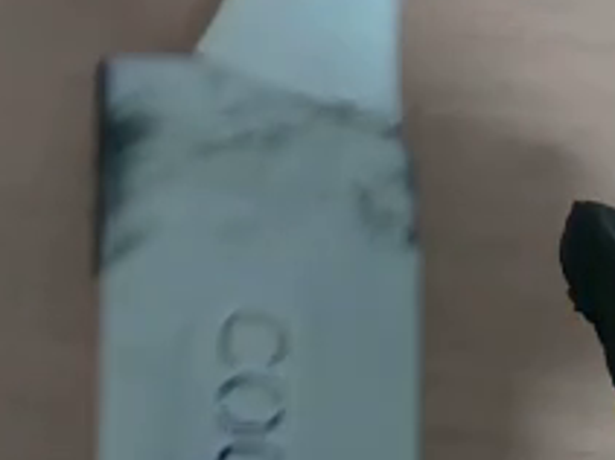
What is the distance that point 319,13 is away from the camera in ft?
0.41

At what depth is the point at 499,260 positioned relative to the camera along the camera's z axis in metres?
0.14

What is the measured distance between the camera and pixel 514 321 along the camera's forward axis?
14.1 cm

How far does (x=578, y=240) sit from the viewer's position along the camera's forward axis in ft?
0.42

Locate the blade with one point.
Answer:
(278,452)
